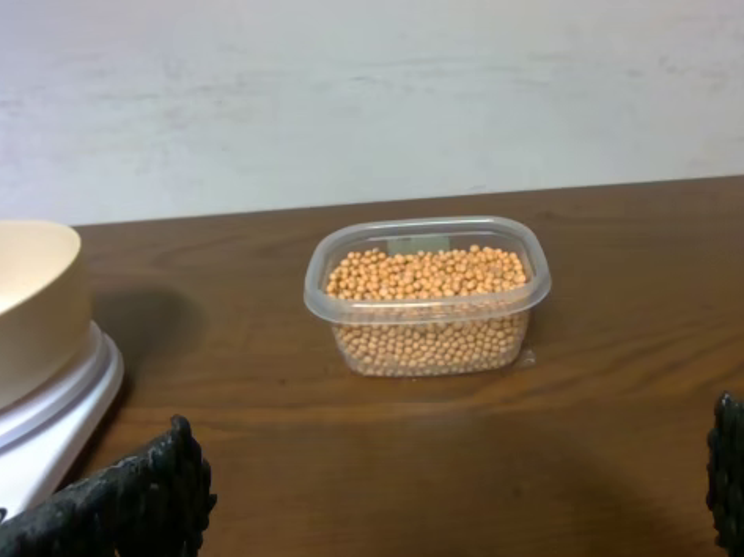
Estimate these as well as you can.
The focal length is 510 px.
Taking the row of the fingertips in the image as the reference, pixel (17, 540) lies below it.
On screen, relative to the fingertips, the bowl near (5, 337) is higher.
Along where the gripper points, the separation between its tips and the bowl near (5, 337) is 15.1 centimetres.
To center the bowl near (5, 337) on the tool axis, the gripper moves 22.7 centimetres to the left and 6.4 centimetres down.
